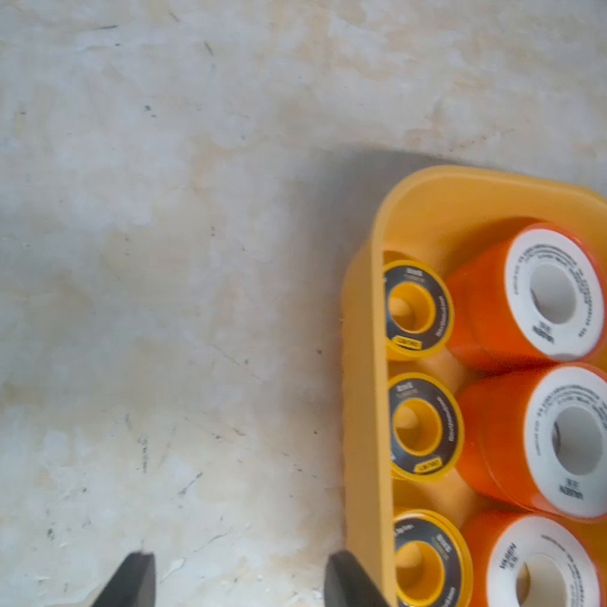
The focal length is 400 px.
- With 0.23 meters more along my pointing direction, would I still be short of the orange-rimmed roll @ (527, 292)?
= no
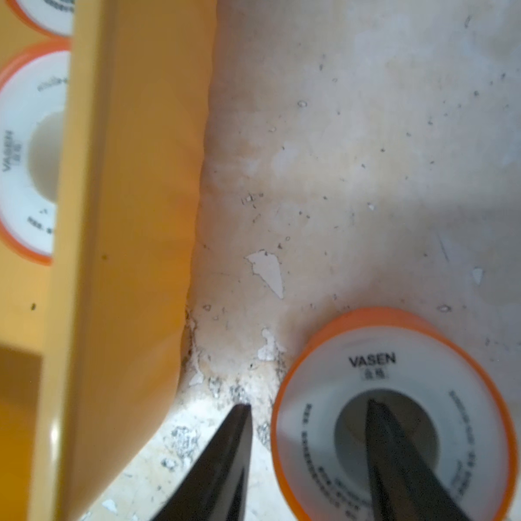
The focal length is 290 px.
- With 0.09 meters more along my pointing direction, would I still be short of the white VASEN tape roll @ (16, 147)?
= no
